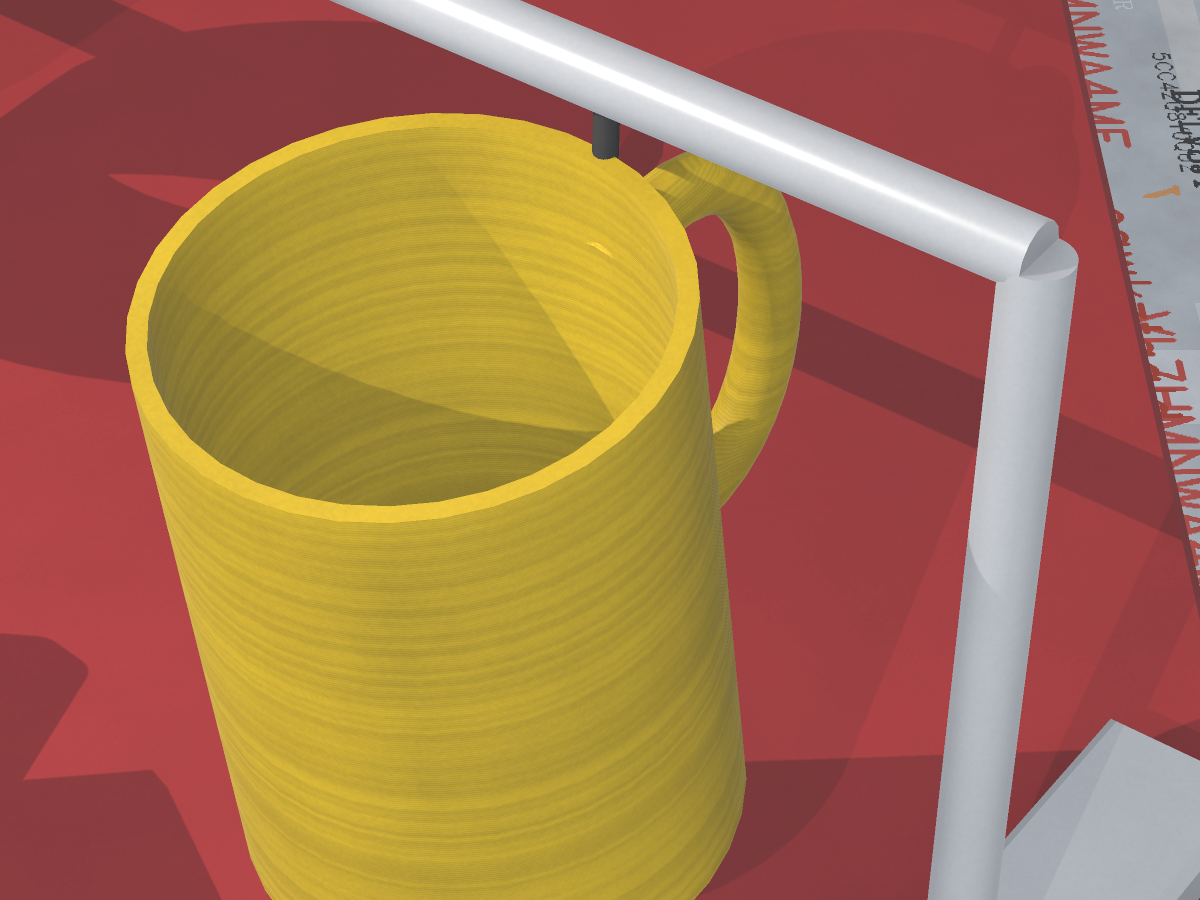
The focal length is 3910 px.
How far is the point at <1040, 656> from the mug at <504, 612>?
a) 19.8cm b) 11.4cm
a
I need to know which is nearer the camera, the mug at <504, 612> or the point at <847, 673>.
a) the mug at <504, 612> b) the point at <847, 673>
a
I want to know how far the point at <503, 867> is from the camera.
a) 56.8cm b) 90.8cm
a
